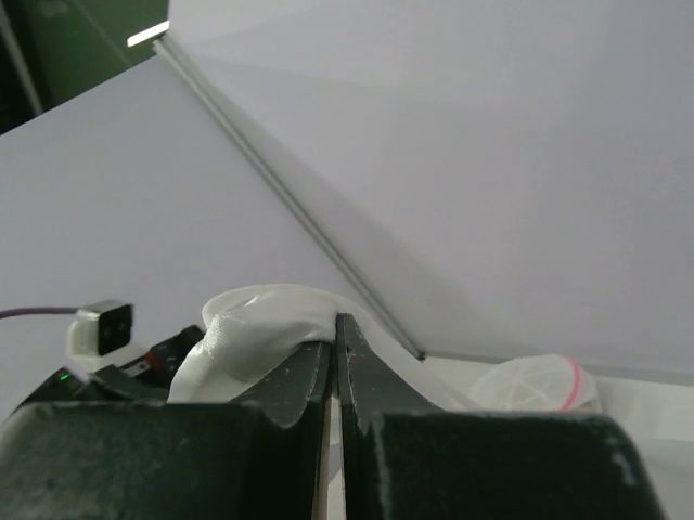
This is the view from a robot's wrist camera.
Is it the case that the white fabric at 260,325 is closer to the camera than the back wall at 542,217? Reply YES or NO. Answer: YES
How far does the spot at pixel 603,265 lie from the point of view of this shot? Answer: about 55.1cm
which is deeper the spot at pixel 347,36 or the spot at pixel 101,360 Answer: the spot at pixel 347,36
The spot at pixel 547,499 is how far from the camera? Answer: about 3.0cm
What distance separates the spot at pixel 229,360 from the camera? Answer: about 13.1cm
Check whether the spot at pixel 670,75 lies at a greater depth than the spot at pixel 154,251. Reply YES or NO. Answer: NO
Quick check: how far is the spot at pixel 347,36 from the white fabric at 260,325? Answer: about 57.4cm
